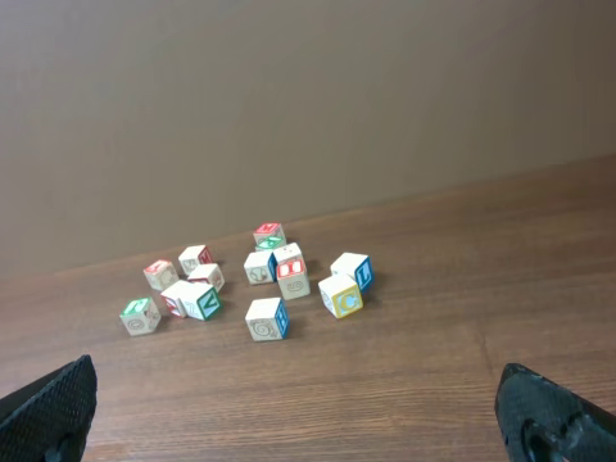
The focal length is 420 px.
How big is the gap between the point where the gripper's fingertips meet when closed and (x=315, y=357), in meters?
0.285

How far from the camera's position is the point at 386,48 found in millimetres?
524

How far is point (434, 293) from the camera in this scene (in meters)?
0.404

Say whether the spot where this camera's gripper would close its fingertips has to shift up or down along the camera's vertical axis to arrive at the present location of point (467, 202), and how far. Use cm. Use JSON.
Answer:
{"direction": "up", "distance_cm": 7.2}

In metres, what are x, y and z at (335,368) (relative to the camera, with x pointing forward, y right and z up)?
(0.350, 0.023, -0.116)

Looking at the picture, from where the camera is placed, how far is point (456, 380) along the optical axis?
1.015ft

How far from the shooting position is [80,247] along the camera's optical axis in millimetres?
703

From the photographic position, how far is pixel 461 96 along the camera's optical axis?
54.6 centimetres

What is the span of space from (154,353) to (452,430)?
30.2cm

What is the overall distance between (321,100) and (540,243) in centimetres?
31.8

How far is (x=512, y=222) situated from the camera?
1.564ft

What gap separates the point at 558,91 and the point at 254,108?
39.5cm

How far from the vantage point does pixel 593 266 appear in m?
0.379

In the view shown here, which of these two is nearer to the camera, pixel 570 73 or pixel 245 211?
pixel 570 73

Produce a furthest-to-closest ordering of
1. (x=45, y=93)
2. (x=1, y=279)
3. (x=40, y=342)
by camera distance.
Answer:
1. (x=1, y=279)
2. (x=45, y=93)
3. (x=40, y=342)

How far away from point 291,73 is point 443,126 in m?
0.215

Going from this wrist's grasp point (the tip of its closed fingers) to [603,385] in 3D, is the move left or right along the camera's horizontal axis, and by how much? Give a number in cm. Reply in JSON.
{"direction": "right", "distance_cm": 19.7}

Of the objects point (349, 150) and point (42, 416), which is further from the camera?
point (349, 150)

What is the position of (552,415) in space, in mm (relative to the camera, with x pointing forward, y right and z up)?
(76, 44, -33)

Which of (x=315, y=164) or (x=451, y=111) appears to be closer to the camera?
(x=451, y=111)

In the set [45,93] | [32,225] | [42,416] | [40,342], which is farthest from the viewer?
[32,225]

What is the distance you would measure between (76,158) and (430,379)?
0.588m

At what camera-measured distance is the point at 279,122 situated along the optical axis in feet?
1.897

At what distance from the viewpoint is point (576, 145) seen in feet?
1.850

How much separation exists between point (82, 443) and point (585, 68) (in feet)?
2.079

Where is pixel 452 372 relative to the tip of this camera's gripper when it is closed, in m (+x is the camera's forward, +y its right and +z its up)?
(0.221, 0.112, -0.072)

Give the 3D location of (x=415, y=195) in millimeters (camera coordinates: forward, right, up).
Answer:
(608, 155, 51)
